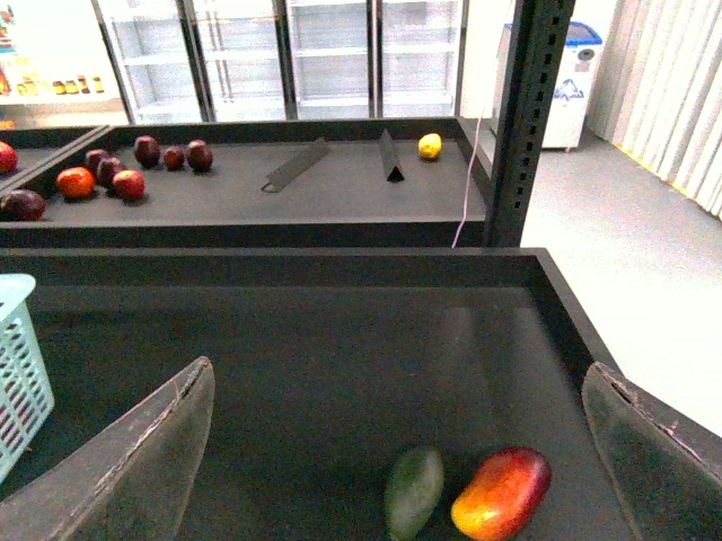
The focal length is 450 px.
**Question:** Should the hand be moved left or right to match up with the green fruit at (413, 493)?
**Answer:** right

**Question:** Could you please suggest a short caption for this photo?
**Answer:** Produce on dark display shelves

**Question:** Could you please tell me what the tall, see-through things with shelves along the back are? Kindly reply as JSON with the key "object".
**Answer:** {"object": "glass-fronted display cabinets"}

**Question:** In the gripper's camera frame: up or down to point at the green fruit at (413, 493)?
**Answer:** down

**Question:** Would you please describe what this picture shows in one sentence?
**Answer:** A robot's gripper reaches over a dark tray holding a dark green item and a red-orange one, with more round produce on a shelf behind and glass-fronted cabinets in the background.

